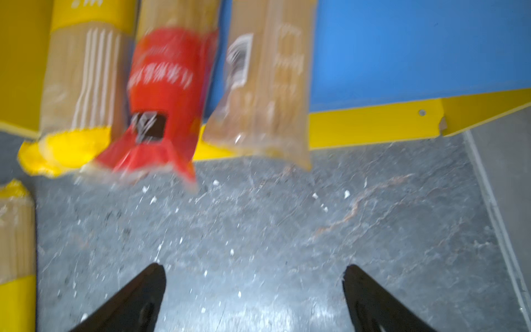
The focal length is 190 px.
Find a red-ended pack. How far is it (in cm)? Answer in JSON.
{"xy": [174, 57], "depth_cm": 13.3}
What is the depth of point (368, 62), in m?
0.17
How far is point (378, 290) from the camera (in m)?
0.07
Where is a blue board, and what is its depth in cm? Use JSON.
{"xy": [397, 51], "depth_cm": 16.6}
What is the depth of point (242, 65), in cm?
14.1
